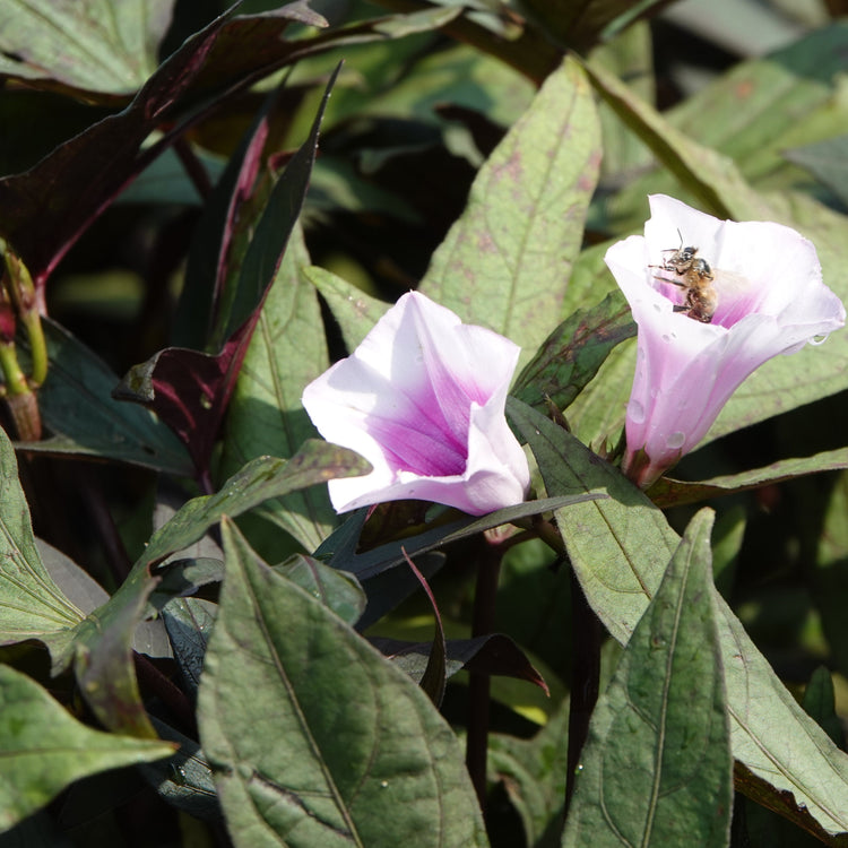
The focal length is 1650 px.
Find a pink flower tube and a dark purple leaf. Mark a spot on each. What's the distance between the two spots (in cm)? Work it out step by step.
Pink flower tube: at (423, 412), depth ≈ 27.2 cm
Dark purple leaf: at (238, 317), depth ≈ 30.9 cm
Difference across the image ≈ 3.9 cm
Depth difference = 30.9 - 27.2 = 3.7 cm
Straight-line distance = √(difference across the image² + depth difference²) = √(3.9² + 3.7²) = 5.4 cm
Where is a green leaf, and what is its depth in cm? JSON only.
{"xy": [279, 394], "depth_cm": 30.9}
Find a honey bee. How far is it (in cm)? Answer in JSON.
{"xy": [691, 282], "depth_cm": 27.5}
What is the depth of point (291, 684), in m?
0.231
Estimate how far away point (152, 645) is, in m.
0.278
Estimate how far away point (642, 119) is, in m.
0.364
